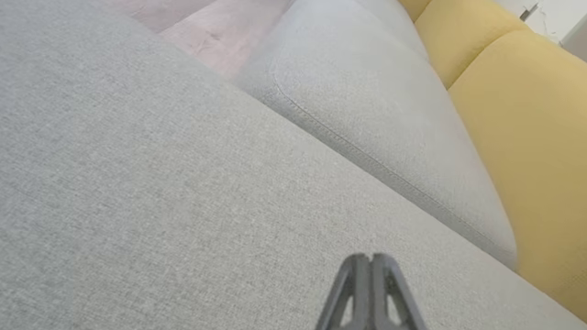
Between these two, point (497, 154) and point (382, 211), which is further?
point (497, 154)

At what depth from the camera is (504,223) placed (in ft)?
2.576

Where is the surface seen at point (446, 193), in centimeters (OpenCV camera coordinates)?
(24.6, 4.5, 70.2)

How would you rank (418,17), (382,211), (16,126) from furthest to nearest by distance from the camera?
(418,17)
(382,211)
(16,126)

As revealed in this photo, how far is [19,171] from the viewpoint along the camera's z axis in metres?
0.244

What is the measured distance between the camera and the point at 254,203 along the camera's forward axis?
0.323 metres

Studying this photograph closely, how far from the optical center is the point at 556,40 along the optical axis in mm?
1772

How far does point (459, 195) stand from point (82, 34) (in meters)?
0.566

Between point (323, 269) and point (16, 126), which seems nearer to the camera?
point (16, 126)

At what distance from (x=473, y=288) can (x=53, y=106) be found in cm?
37.0

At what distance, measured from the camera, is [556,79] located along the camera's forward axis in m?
1.079

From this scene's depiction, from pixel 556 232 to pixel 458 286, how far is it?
491mm

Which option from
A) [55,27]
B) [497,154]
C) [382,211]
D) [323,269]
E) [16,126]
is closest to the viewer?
[16,126]

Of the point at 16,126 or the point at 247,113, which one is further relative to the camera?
the point at 247,113

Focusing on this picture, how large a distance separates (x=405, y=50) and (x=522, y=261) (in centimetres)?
80.2

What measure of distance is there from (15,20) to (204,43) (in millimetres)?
1195

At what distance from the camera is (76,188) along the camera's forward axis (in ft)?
0.833

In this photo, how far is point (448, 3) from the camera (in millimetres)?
2324

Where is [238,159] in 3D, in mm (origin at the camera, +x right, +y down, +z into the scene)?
(-41, -3, 359)

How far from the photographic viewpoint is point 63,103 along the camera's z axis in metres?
0.306

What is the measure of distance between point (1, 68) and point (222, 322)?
0.207m

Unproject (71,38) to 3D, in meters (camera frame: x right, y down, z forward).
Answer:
(-0.163, -0.092, 0.377)

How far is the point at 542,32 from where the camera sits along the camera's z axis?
1.937 m
